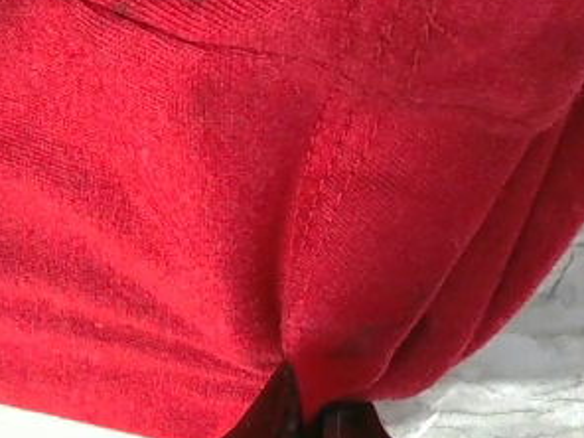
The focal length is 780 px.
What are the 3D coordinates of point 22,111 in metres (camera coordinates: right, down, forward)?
(-0.039, -0.015, 0.117)

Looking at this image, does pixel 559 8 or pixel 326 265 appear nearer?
pixel 559 8

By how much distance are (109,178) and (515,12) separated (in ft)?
0.212

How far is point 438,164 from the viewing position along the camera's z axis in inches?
4.01

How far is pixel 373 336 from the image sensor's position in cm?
12.2

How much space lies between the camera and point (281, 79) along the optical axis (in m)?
0.102

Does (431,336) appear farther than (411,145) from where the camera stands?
Yes

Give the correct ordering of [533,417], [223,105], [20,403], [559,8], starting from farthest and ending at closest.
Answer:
[20,403] > [533,417] > [223,105] > [559,8]

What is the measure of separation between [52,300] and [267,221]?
5.1cm

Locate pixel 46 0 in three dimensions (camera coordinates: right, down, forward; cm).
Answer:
(-3.1, -2.8, 10.4)

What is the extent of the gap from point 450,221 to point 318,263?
0.021 m

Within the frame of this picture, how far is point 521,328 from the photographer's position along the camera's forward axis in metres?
0.129

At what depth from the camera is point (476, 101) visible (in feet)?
0.314

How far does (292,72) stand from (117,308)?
0.205 ft

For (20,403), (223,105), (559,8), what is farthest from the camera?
(20,403)

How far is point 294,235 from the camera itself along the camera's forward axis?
0.383 feet

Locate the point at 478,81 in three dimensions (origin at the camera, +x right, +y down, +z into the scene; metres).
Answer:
(0.023, -0.016, 0.094)

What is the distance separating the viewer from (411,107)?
99 mm

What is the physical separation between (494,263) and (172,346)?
64 millimetres

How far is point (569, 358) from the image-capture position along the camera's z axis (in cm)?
13.2

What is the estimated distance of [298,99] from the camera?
0.103 meters

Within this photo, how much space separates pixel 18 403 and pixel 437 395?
9.1cm

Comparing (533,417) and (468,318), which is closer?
(468,318)
